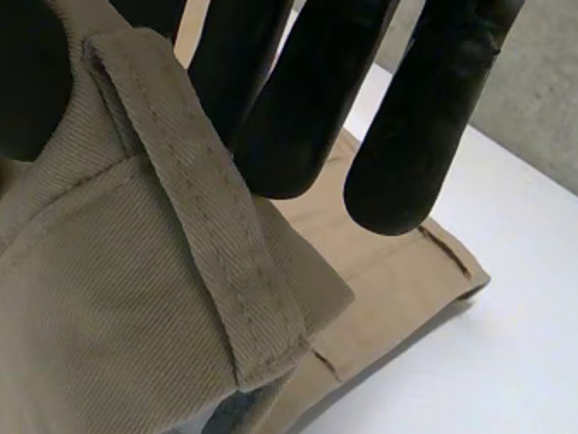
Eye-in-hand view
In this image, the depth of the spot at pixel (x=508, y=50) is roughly 0.667 m.
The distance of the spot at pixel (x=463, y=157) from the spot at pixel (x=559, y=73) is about 0.126 m.
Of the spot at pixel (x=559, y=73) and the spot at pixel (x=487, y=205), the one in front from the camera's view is the spot at pixel (x=487, y=205).
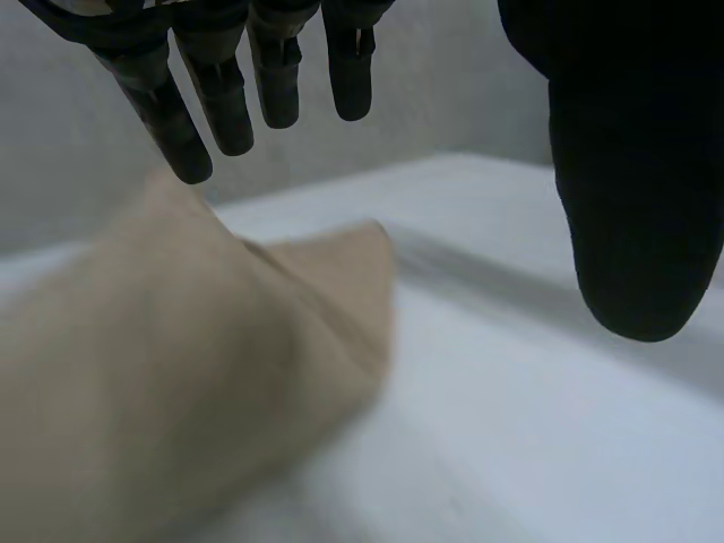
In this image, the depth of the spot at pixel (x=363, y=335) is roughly 0.374 m.
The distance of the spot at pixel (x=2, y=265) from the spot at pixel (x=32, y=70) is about 0.271 m.
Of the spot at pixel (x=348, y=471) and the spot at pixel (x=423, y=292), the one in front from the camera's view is the spot at pixel (x=348, y=471).
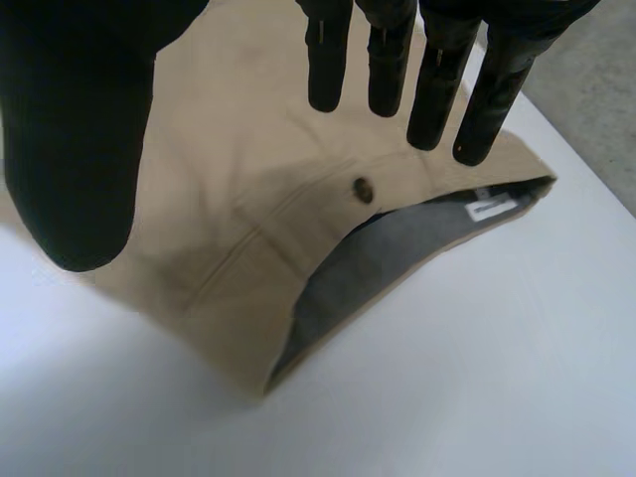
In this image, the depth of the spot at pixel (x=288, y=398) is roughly 0.279 m.
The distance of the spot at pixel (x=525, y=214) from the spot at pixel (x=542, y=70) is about 0.277 m.
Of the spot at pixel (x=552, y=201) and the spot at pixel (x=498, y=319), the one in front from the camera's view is the spot at pixel (x=498, y=319).
